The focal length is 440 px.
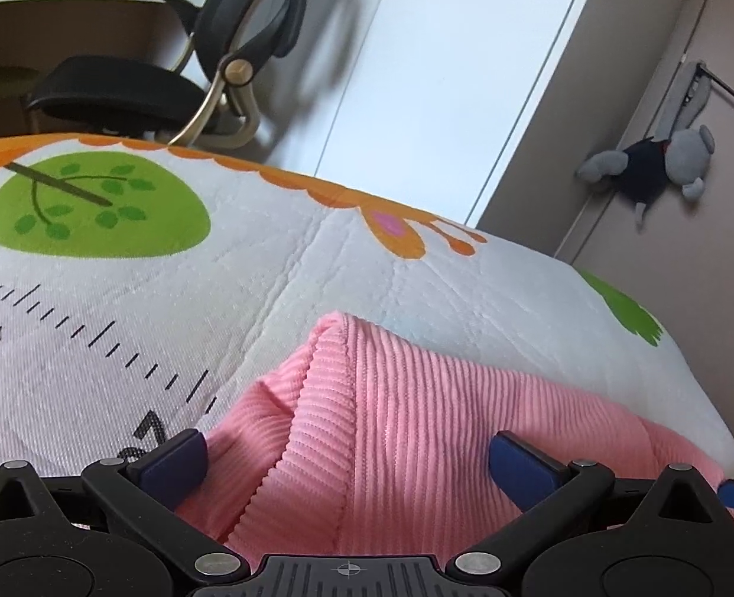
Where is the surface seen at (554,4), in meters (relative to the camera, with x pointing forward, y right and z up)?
(0.517, 0.285, 0.448)

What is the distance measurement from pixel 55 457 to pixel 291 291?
15.1 centimetres

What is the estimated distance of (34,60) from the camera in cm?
109.0

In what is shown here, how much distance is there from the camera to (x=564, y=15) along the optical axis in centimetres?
51.3

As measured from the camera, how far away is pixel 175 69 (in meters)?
1.057

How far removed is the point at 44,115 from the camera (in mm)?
617

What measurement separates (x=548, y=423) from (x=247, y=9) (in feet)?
2.752

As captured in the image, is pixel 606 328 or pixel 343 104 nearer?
pixel 606 328

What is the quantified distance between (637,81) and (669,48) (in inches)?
6.94

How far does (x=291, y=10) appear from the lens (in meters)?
0.654

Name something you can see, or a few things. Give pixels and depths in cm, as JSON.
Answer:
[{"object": "white wardrobe", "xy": [435, 57], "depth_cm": 68.3}, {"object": "black office chair", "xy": [157, 92], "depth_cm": 78.4}, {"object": "pink knit", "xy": [405, 400], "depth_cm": 14.1}, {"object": "grey plush toy", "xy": [653, 163], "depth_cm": 80.9}]

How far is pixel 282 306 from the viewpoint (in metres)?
0.229

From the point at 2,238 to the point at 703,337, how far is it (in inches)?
49.00

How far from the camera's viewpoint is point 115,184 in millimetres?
265

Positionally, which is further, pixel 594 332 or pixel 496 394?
pixel 594 332

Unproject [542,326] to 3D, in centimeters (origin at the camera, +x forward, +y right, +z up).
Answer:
(31.6, 13.2, -2.0)

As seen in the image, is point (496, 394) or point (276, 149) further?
point (276, 149)

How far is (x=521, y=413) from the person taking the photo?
0.485 feet
